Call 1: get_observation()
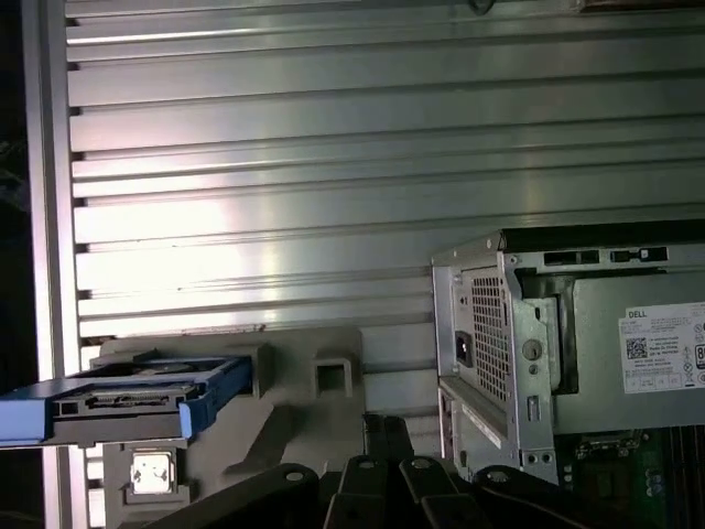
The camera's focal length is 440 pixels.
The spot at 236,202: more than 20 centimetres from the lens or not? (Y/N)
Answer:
Y
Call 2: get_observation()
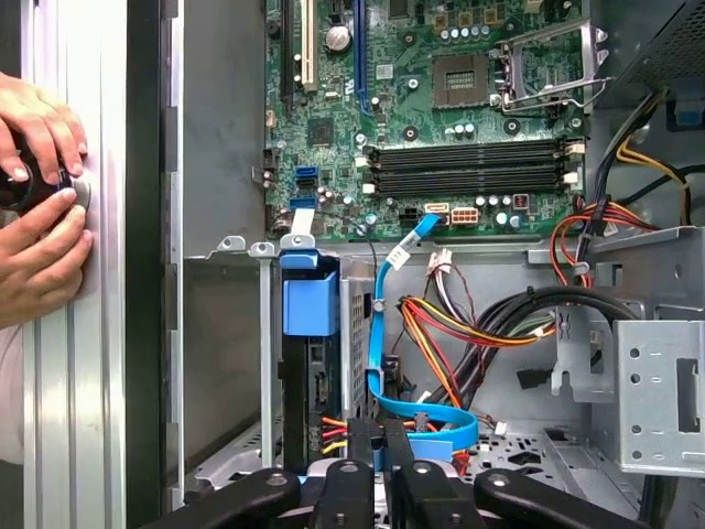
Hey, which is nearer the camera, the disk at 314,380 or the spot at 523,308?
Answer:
the disk at 314,380
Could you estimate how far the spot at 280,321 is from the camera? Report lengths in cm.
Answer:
about 21.9 centimetres
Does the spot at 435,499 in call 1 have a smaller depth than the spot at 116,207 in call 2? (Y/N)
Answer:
Y
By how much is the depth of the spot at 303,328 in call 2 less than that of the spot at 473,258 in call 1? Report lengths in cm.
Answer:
5.6 centimetres
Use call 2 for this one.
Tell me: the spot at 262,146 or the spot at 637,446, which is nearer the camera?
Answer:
the spot at 637,446
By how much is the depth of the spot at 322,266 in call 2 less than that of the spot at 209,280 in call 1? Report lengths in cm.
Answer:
15.6 centimetres
